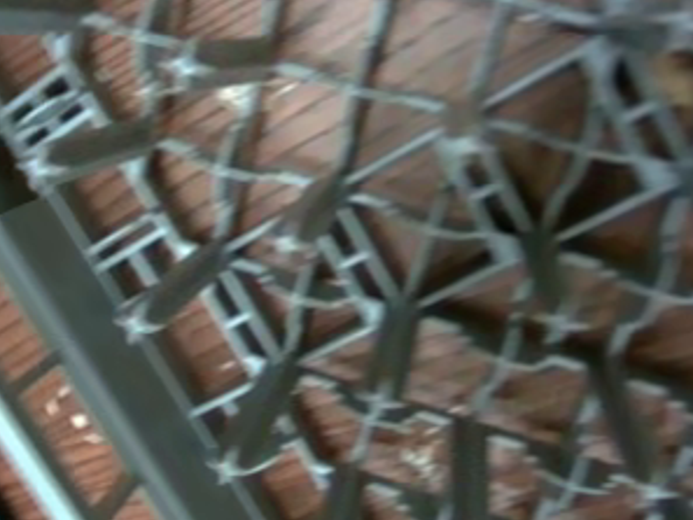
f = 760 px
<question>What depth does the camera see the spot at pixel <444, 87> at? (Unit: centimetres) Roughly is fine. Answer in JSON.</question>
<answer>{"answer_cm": 27}</answer>
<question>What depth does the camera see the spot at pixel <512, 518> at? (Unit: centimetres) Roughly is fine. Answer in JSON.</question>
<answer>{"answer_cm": 31}</answer>
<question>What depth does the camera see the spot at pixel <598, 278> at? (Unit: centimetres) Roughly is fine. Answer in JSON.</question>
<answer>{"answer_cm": 28}</answer>
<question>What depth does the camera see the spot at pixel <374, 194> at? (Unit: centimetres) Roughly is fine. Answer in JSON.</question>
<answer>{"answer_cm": 28}</answer>
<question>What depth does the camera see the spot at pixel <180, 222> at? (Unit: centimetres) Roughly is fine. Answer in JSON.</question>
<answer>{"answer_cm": 30}</answer>
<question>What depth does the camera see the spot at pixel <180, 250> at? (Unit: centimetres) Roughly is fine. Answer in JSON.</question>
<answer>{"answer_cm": 29}</answer>
